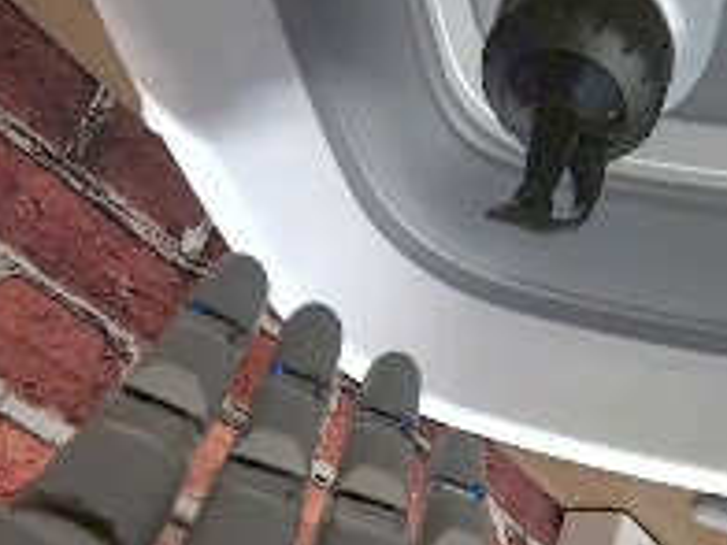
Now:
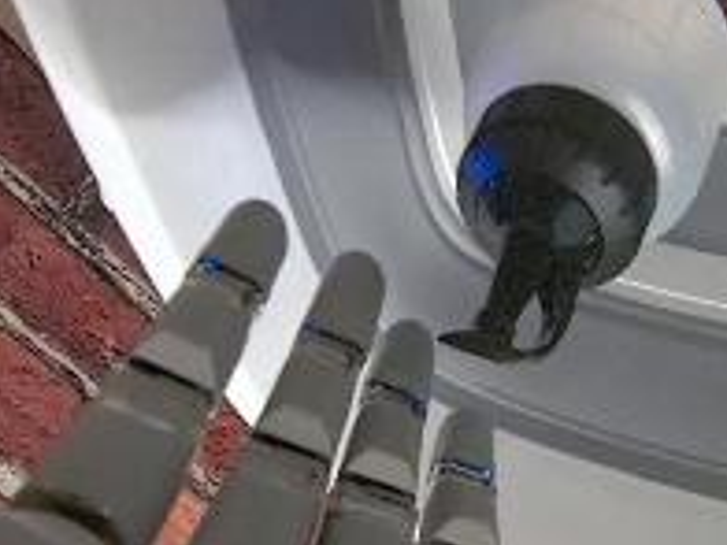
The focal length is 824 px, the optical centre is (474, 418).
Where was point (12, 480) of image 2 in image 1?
[49, 428]
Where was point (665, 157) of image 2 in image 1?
[679, 25]
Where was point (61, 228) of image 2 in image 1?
[63, 172]
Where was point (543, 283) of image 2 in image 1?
[573, 156]
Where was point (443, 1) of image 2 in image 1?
out of view
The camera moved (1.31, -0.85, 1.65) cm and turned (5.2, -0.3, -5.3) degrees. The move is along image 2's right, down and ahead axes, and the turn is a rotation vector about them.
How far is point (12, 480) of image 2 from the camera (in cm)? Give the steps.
Match in image 1: (49, 428)
Lens distortion: small
Without the rotation = (49, 428) rotated by (-5.2, 0.3, 5.3) degrees = (51, 464)
Disparity in x = 51 - 12 = 39 px
Pixels from centre = 51 - 474 = -423 px
Depth = (focal length × move right - pixels from centre × move ahead) / disparity = (824 × 1.31 - (-423) × 1.65) / 39 = (1079.44 - (-697.95)) / 39 = 1777.39 / 39 = 45.6 cm
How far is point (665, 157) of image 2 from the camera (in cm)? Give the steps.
Match in image 1: (679, 25)
Lens distortion: small, but non-square pixels can throw off triangulation
Depth ≈ 17.8 cm
